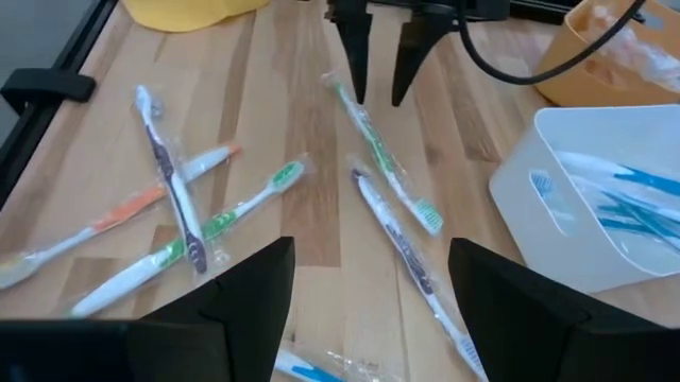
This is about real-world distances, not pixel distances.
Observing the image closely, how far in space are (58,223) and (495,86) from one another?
1.468ft

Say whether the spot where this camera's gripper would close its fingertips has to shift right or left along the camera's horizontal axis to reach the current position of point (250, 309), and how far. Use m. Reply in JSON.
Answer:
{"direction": "left", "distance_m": 0.028}

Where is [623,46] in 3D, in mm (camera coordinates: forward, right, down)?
(335, 277, -144)

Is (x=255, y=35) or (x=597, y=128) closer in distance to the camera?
(x=597, y=128)

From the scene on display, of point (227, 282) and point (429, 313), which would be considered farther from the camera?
point (429, 313)

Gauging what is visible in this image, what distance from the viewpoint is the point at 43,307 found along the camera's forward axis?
0.670 ft

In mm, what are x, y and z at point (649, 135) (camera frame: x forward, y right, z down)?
(327, 296, -55)

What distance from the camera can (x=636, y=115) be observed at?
0.305m

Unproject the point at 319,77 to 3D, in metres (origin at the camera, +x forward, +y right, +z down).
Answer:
(0.363, -0.022, -0.121)

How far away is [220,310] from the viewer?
0.062 metres

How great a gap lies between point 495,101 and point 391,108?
0.446ft

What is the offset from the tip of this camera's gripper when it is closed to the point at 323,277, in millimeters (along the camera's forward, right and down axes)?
(140, -22, 43)

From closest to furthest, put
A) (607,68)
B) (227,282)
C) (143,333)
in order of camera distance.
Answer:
1. (143,333)
2. (227,282)
3. (607,68)

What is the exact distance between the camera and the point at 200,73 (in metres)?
0.332

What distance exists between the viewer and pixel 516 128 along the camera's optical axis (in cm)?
38.2

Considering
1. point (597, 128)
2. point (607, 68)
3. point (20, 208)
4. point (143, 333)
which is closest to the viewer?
point (143, 333)

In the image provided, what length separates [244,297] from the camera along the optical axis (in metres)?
0.067

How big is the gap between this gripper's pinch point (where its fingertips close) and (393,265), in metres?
0.163

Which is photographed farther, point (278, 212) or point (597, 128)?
point (597, 128)

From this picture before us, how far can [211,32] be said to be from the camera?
0.368 metres

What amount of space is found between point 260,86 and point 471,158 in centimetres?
22.0

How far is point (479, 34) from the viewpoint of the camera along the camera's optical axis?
47.6 centimetres

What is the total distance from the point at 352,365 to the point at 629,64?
38.4 centimetres

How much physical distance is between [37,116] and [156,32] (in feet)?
0.461

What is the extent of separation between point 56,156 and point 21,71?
0.092 metres

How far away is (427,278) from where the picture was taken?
0.263m

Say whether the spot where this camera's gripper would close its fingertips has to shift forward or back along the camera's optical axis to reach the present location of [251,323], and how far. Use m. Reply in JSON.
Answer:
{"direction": "back", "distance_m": 0.039}
